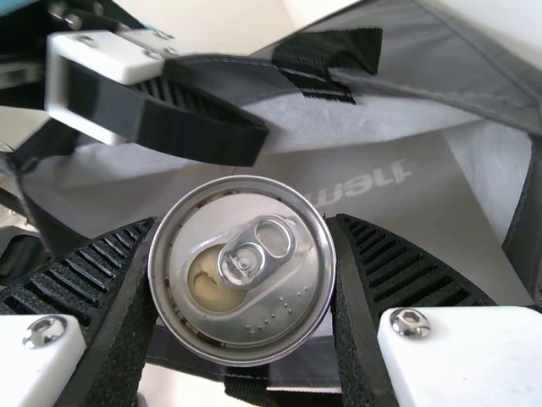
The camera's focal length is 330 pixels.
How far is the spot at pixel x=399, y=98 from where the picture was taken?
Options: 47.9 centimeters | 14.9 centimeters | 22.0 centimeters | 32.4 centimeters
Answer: 14.9 centimeters
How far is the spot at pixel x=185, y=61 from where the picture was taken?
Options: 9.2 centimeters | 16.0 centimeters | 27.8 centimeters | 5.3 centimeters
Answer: 16.0 centimeters
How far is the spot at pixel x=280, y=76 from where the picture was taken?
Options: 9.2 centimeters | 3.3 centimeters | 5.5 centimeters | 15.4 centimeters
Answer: 15.4 centimeters
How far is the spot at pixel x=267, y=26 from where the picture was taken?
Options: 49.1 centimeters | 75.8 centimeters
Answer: 75.8 centimeters
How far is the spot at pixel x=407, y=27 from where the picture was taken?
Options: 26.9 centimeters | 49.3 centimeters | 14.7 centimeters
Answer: 26.9 centimeters
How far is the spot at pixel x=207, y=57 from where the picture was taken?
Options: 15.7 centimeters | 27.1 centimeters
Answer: 15.7 centimeters
